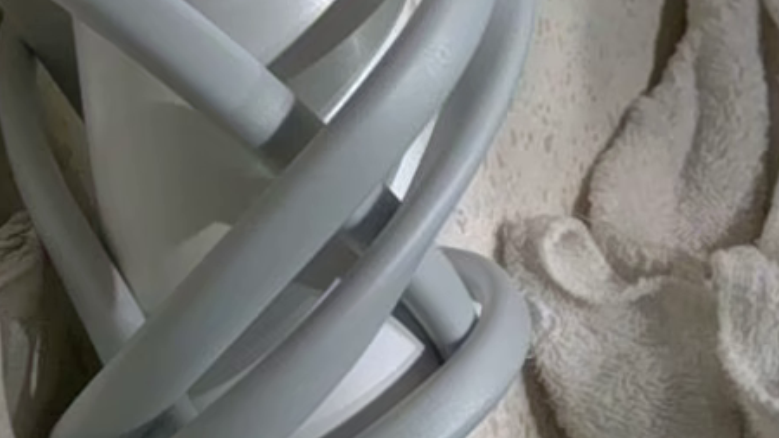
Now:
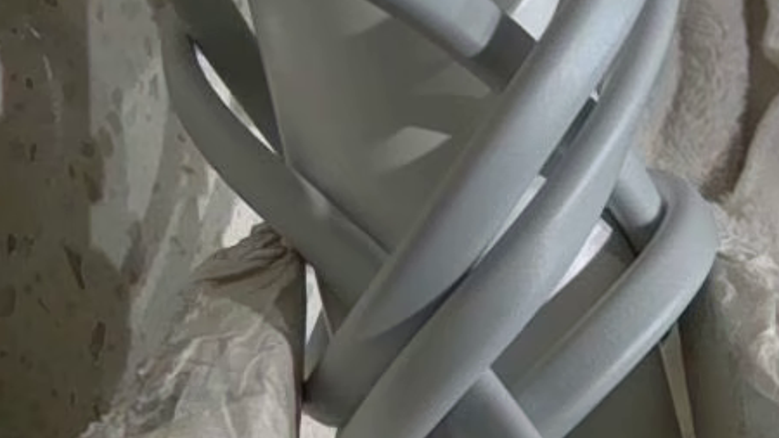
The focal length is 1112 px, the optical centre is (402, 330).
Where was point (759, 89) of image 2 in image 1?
out of view
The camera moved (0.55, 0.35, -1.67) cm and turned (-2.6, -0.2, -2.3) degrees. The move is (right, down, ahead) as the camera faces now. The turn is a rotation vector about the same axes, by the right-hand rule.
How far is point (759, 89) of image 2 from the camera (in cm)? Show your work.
In image 1: out of view, so can't triangulate
Depth by eye ≈ 32.7 cm
